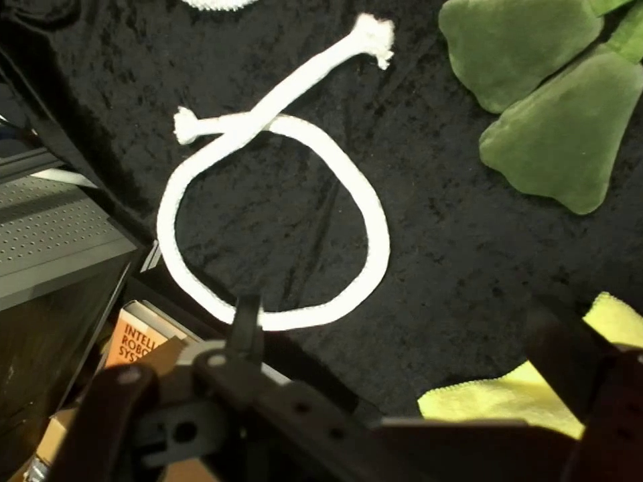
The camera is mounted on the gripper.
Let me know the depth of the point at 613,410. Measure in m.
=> Around 0.092 meters.
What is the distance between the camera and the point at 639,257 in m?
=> Its depth is about 0.278 meters.
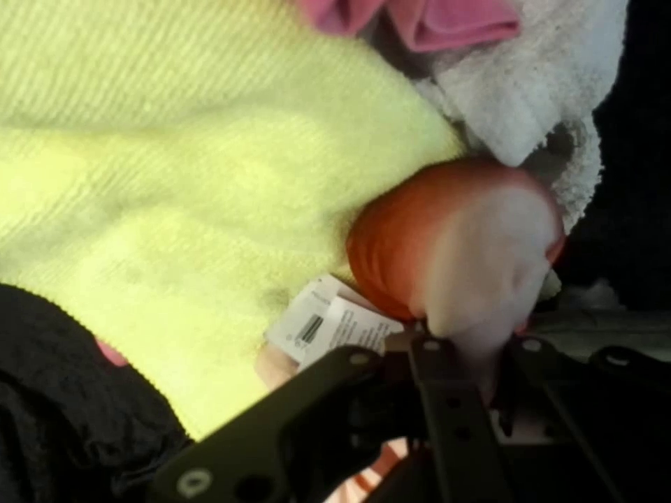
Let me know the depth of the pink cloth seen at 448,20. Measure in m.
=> Around 0.104 meters.
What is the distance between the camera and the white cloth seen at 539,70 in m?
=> Its depth is about 0.116 meters.
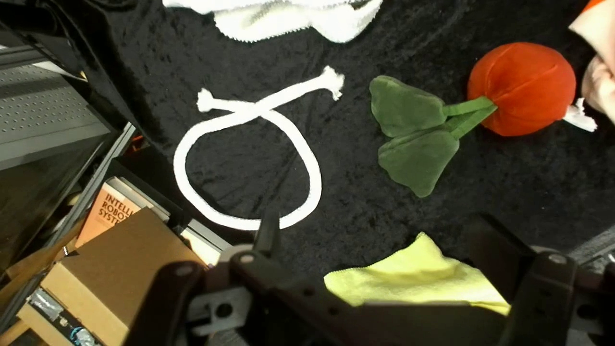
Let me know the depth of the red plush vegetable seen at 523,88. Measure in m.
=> Around 0.282 meters.
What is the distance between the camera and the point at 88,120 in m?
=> Its depth is about 1.288 meters.
